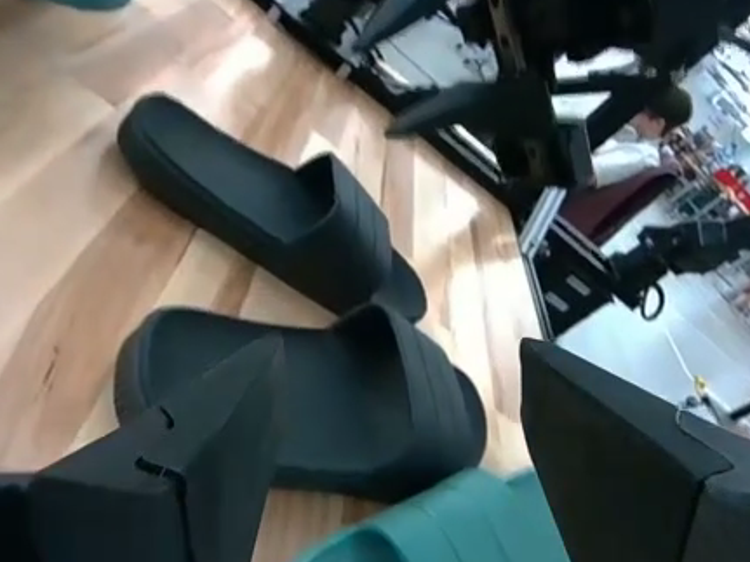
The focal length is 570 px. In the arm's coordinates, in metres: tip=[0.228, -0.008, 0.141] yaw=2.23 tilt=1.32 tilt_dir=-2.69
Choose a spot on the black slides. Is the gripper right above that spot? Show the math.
Black slides: at (303, 392)
Spot straight below the gripper: below the image
Error right in the image ≈ 0.066 m
Error up in the image ≈ 0.123 m
Image right, in the arm's axes = (cos(yaw), sin(yaw)) = (cos(2.23), sin(2.23)) = (-0.612, 0.790)
Image up, in the arm's axes = (-sin(yaw), cos(yaw)) = (-0.790, -0.612)
Move = error right * image right + error up * image up = 0.066 * (-0.612, 0.790) + 0.123 * (-0.790, -0.612) = (-0.138, -0.023) m
Goal = tip + move = (0.228, -0.008) + (-0.138, -0.023) = (0.090, -0.031) m
Length of the move = sqrt((-0.138)^2 + (-0.023)^2) = 0.140 m
Lined up (within 0.02 m)? 0.140 >= 0.02, so no
